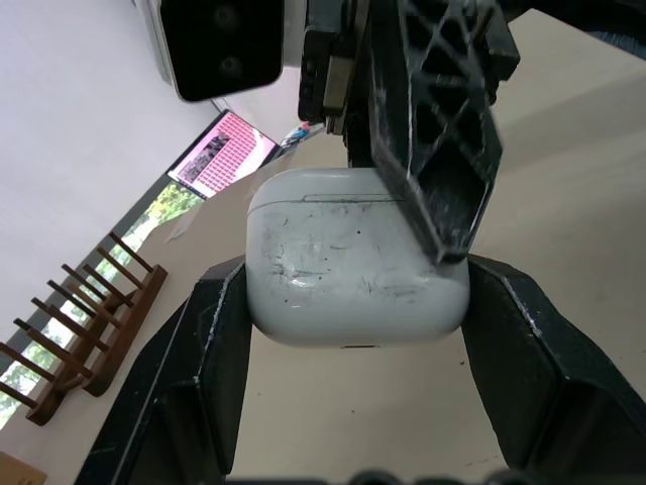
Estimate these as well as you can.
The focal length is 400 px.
Query: How far off is the white earbud case at column 344, row 263 from whoever took this picture in cm?
Result: 8.3 cm, roughly.
Query: Is the spot at pixel column 117, row 350 in front of the spot at pixel column 505, row 437, as seen from the camera? Write 1 for yes and 0 for no.
Result: 0
Query: Range to the spot at pixel column 357, row 282 in cm?
Result: I'd estimate 8.1 cm.
Query: depth of the spot at pixel column 320, row 67
Measure in cm.
Result: Approximately 11.7 cm.
Query: Based on this photo, what's the distance between the spot at pixel column 357, row 282 and the white earbud case at column 344, row 263 in cm?
Result: Around 0.5 cm.
Query: Determine whether the spot at pixel column 459, row 302 is positioned at a distance of less than 5 cm from the camera. Write 1 for yes and 0 for no.
Result: 0
